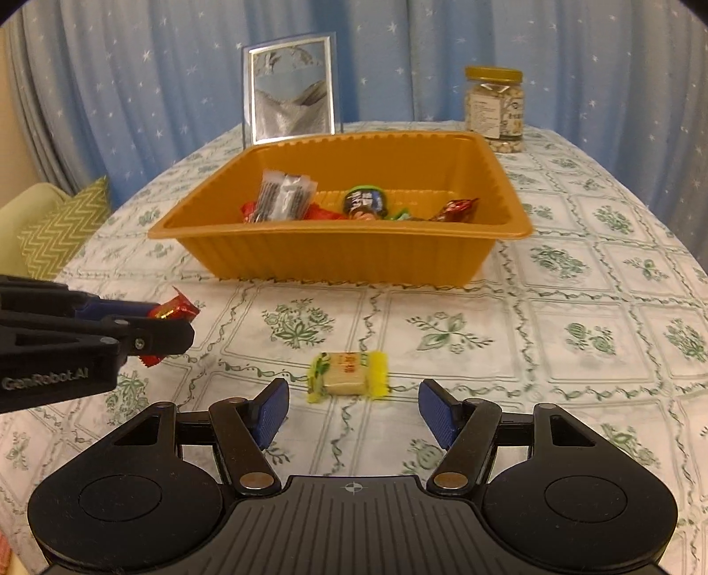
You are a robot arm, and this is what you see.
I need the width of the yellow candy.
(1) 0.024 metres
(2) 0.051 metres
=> 1
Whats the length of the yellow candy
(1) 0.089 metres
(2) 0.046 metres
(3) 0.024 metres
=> 2
